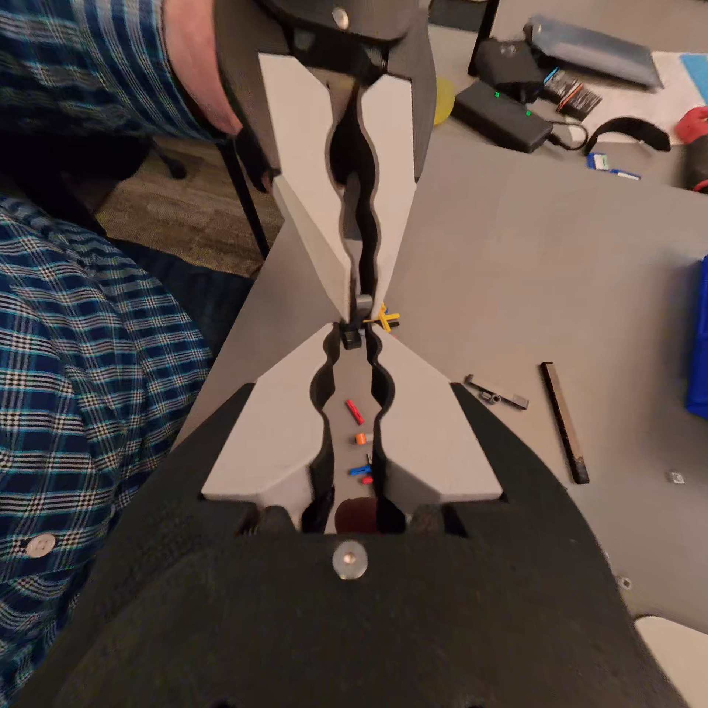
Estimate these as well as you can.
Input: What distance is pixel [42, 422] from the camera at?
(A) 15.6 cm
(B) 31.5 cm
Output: A
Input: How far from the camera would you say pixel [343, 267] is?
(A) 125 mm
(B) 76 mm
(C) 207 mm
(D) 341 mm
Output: A
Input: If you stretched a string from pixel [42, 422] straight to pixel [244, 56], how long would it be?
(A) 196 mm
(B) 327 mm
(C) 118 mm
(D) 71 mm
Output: A
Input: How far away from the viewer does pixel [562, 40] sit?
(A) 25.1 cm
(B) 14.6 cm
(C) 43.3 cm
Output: C
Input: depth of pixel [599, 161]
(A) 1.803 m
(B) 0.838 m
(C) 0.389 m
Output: C
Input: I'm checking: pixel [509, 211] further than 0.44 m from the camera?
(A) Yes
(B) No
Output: B
